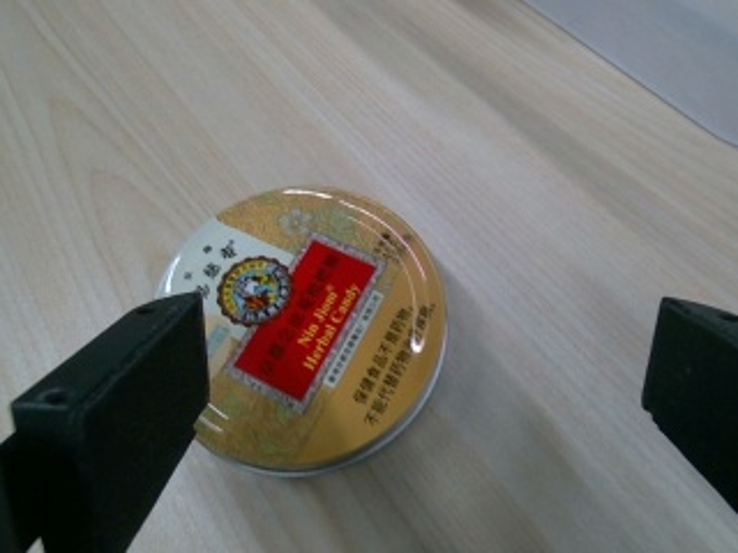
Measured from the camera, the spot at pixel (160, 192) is 16.3 centimetres away.
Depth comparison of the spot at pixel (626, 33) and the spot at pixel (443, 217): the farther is the spot at pixel (626, 33).
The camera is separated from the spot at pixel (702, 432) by 7.7 centimetres.
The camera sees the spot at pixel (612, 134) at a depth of 16.2 centimetres.
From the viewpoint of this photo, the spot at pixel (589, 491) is 11.8 centimetres away.
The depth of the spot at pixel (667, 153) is 15.8 centimetres.
